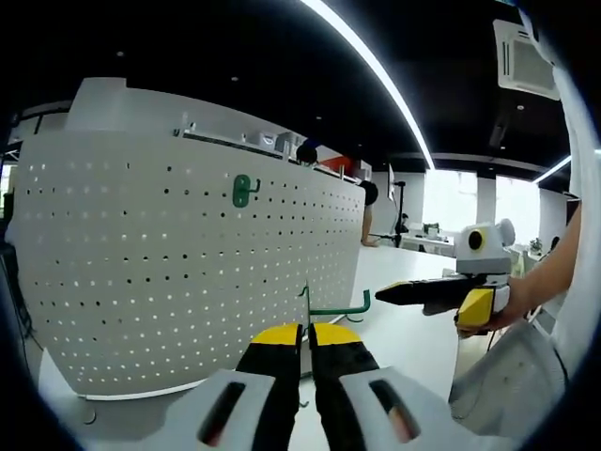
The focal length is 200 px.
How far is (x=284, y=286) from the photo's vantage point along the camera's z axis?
0.346m

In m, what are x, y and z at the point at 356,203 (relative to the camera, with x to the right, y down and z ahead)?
(0.138, -0.069, 0.498)

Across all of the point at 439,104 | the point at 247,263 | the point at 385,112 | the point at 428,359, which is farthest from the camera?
the point at 385,112

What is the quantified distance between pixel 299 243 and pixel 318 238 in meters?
0.056

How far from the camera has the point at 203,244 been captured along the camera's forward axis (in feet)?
0.750

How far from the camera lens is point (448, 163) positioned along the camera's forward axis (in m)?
4.135

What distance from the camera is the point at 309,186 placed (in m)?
0.356

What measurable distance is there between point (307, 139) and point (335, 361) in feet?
13.024

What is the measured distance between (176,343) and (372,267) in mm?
1091

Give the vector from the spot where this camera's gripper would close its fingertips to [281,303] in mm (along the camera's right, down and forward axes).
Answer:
(-37, 85, 222)

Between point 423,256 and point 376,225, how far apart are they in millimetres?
3854

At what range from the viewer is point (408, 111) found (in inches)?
83.90

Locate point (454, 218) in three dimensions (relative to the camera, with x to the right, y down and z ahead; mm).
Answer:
(4055, -313, 4203)

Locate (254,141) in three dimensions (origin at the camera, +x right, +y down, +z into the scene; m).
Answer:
(-0.661, -1.221, 2.494)

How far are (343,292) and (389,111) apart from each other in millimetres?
3419

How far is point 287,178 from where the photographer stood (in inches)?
12.46

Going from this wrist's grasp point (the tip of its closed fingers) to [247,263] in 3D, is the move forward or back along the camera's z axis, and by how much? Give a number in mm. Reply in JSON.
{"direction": "forward", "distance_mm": 159}

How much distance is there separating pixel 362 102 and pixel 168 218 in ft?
10.979

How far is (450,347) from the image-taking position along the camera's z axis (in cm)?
33.8

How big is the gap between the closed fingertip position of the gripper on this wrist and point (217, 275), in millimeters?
168

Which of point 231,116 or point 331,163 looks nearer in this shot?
point 231,116

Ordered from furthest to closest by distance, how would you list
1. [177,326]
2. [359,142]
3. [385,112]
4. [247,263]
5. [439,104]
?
[359,142], [385,112], [439,104], [247,263], [177,326]

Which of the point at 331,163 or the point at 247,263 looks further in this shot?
the point at 331,163

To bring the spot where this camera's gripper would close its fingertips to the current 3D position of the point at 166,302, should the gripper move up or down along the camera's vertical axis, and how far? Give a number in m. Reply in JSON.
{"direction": "down", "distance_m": 0.040}

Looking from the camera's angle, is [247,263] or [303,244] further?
[303,244]

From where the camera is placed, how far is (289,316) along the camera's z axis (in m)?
0.368

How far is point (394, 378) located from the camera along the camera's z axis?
0.156 feet
